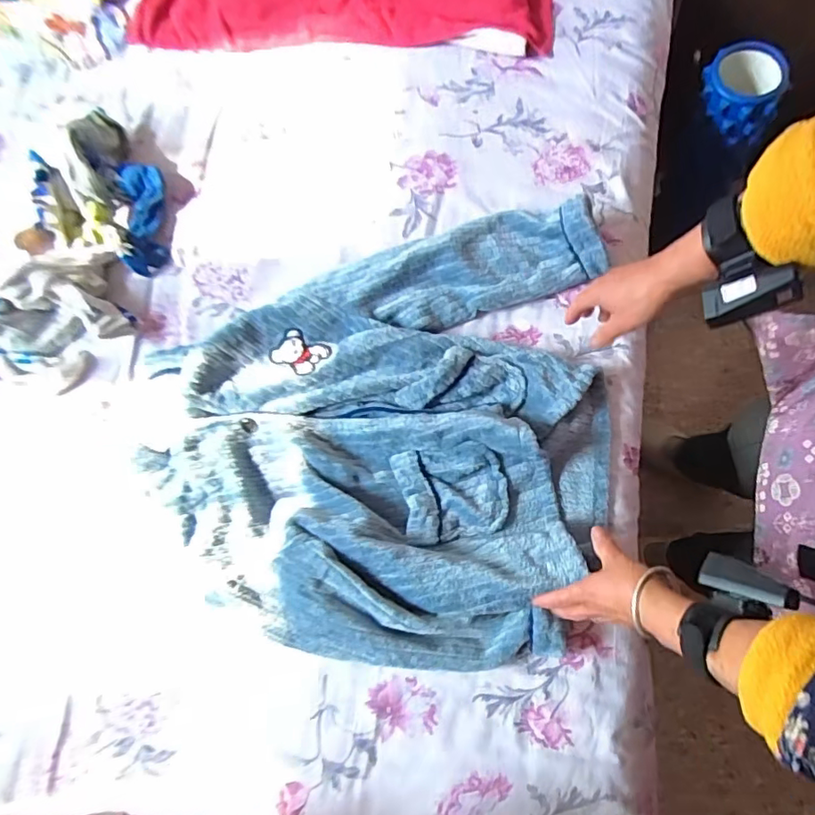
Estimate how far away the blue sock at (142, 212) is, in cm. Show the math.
Opposite edges: (139, 162), (146, 277)
Real size ≈ 15.8 cm
Size in the image = √((146 - 139)² + (277 - 162)²) = 115 px
Focal length ≈ 540 px
Distance from the camera = focal length · real size / size in the image = 540 · 15.8 / 115 = 74.2 cm
